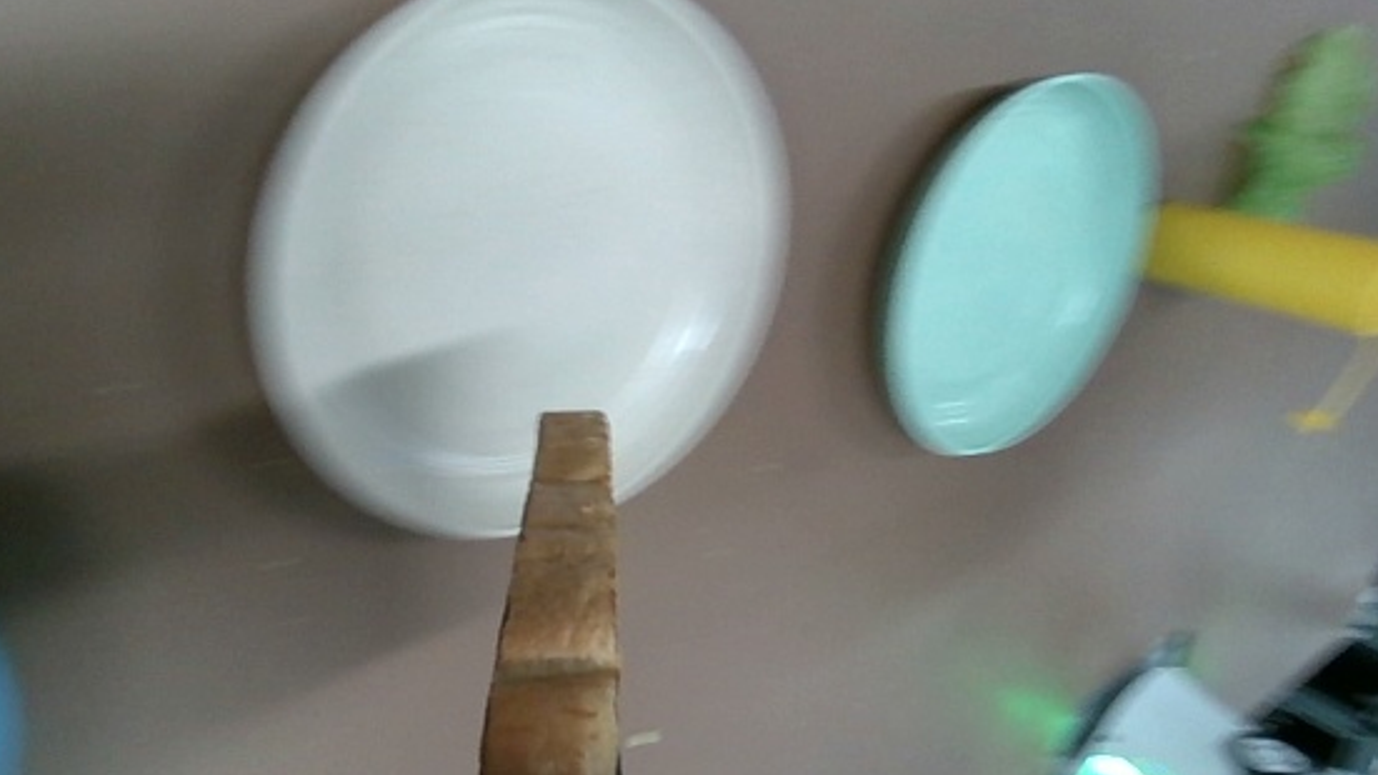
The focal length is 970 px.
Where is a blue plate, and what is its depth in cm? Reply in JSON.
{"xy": [1021, 256], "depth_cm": 53.2}
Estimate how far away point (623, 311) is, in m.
0.381
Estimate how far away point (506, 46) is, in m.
0.313
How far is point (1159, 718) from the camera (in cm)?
87.4
